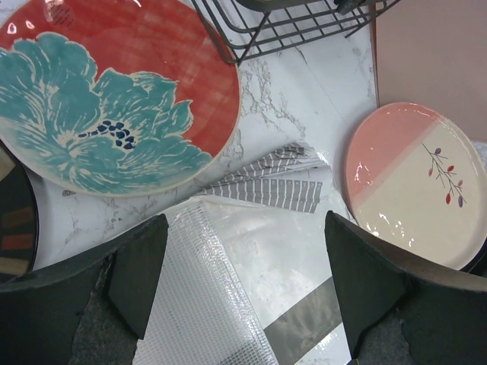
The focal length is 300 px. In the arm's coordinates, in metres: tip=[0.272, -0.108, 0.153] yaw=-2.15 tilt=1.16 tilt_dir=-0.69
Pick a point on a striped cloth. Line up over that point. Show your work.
Striped cloth: pixel (266, 186)
Where the gripper would land: (212, 241)
Error right in the picture ≈ 0.049 m
Error up in the picture ≈ 0.051 m
Picture right, in the arm's axes = (cos(yaw), sin(yaw)) = (cos(-2.15), sin(-2.15)) = (-0.547, -0.837)
Picture up, in the arm's axes = (-sin(yaw), cos(yaw)) = (0.837, -0.547)
Move = error right × picture right + error up × picture up = 0.049 × (-0.547, -0.837) + 0.051 × (0.837, -0.547) = (0.016, -0.069) m
Target = tip + move = (0.272, -0.108) + (0.016, -0.069) = (0.288, -0.177) m
Length of the move = √(0.016² + (-0.069)²) = 0.071 m
Lined up already (within 0.02 m)? 0.071 ≥ 0.02, so no
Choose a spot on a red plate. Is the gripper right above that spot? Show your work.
Red plate: pixel (115, 91)
Where the gripper would land: (212, 241)
Error right in the picture ≈ -0.098 m
Error up in the picture ≈ 0.138 m
Picture right, in the arm's axes = (cos(yaw), sin(yaw)) = (cos(-2.15), sin(-2.15)) = (-0.547, -0.837)
Picture up, in the arm's axes = (-sin(yaw), cos(yaw)) = (0.837, -0.547)
Move = error right × picture right + error up × picture up = -0.098 × (-0.547, -0.837) + 0.138 × (0.837, -0.547) = (0.169, 0.007) m
Target = tip + move = (0.272, -0.108) + (0.169, 0.007) = (0.441, -0.101) m
Length of the move = √(0.169² + 0.007²) = 0.169 m
Lined up (within 0.02 m)? 0.169 ≥ 0.02, so no
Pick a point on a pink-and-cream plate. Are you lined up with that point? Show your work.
Pink-and-cream plate: pixel (415, 183)
Where the gripper would land: (212, 241)
Error right in the picture ≈ 0.244 m
Error up in the picture ≈ 0.072 m
Picture right, in the arm's axes = (cos(yaw), sin(yaw)) = (cos(-2.15), sin(-2.15)) = (-0.547, -0.837)
Picture up, in the arm's axes = (-sin(yaw), cos(yaw)) = (0.837, -0.547)
Move = error right × picture right + error up × picture up = 0.244 × (-0.547, -0.837) + 0.072 × (0.837, -0.547) = (-0.073, -0.244) m
Target = tip + move = (0.272, -0.108) + (-0.073, -0.244) = (0.199, -0.352) m
Length of the move = √((-0.073)² + (-0.244)²) = 0.255 m
Lined up (within 0.02 m)? 0.255 ≥ 0.02, so no
